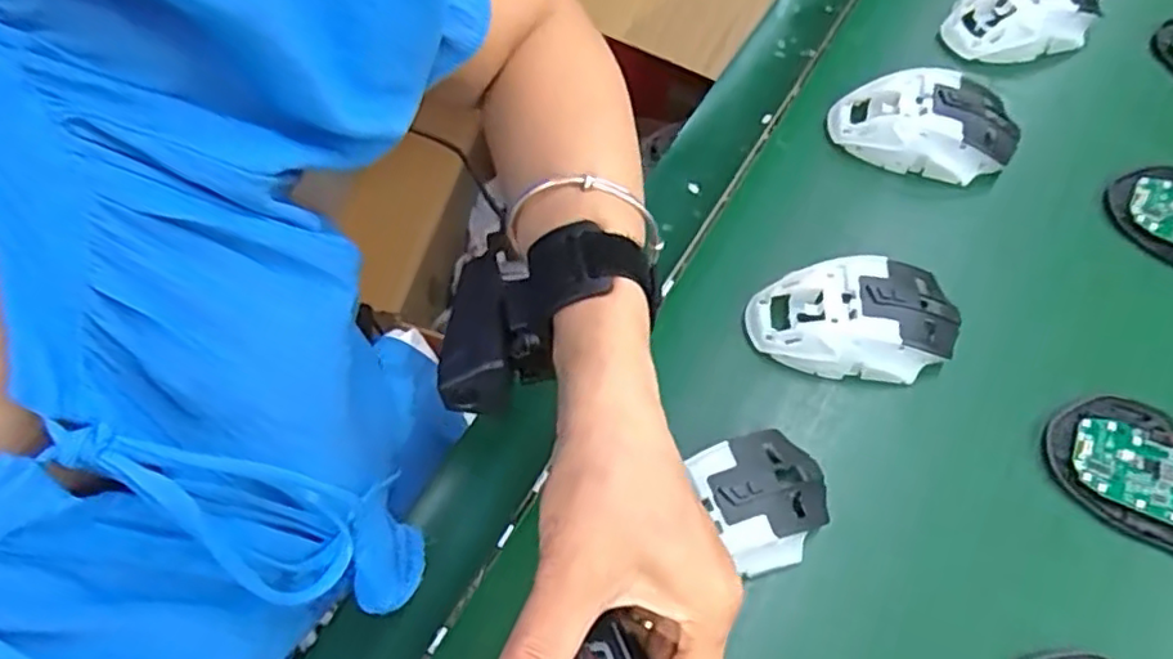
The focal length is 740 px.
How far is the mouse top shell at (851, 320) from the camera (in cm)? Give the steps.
Edge pixels: (744, 309), (960, 325)
Actual size ≈ 12.6 cm
Size in the image = √((960 − 744)² + (325 − 309)²) = 217 px
Depth = focal length × actual size / size in the image = 740 × 12.6 / 217 = 43.0 cm
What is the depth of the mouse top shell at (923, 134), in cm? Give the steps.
Edge pixels: (829, 108), (1017, 145)
Actual size ≈ 12.6 cm
Size in the image = √((1017 − 829)² + (145 − 108)²) = 192 px
Depth = focal length × actual size / size in the image = 740 × 12.6 / 192 = 48.6 cm
